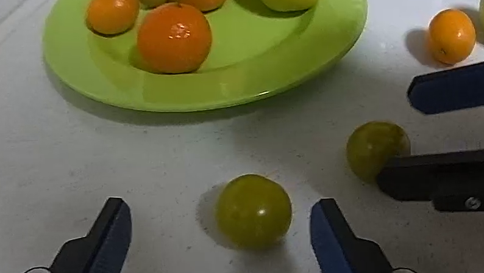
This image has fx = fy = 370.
**Want the green plate at column 321, row 60 closer to the image centre? Push it from which side, right or left?**
right

**If you stood in front of the camera looking at it, would the green plate at column 321, row 60 be on your right?**
no

